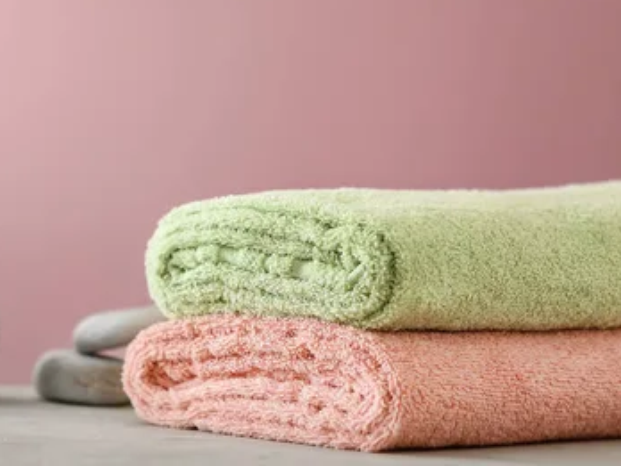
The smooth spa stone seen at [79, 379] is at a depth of 49.3 inches.
